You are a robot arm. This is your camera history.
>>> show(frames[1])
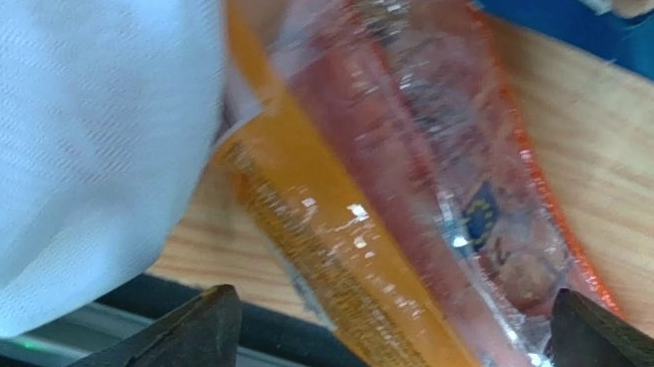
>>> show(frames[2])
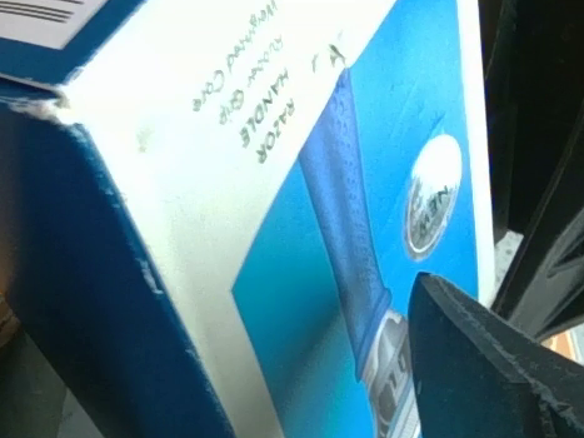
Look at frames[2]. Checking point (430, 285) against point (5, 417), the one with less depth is point (5, 417).
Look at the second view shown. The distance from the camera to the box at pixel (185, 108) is four inches.
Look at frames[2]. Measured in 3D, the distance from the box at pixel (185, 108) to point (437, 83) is three inches.
